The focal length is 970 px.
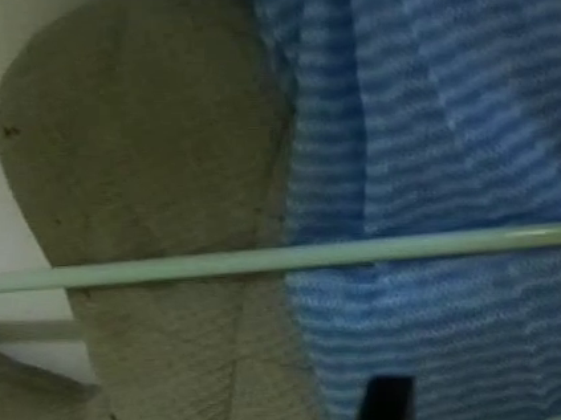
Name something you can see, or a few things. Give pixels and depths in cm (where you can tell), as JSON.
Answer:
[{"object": "hanger", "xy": [375, 249]}, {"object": "blue cloth", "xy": [535, 68], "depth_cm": 26.5}]

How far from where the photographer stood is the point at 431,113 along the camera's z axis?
25.8 cm

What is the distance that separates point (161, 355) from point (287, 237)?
0.203ft

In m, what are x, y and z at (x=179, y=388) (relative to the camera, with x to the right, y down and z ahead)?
(-0.032, 0.058, 0.324)

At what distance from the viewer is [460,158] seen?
26.1 centimetres

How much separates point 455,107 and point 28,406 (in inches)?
7.39

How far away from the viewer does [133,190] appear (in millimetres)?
301

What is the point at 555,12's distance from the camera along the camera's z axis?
25.9 cm

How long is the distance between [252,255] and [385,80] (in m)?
0.07

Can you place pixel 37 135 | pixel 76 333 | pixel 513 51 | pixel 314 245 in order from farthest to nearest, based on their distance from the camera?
pixel 76 333 → pixel 37 135 → pixel 314 245 → pixel 513 51

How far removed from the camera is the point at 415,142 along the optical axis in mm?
261

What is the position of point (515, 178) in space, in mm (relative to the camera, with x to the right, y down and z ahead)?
(64, -9, 264)

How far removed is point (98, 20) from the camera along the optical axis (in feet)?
0.97

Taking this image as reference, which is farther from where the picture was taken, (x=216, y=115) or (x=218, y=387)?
(x=218, y=387)

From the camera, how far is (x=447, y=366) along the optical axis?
28.4 cm

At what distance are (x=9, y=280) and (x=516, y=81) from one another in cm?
18.4

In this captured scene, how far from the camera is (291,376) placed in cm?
31.0
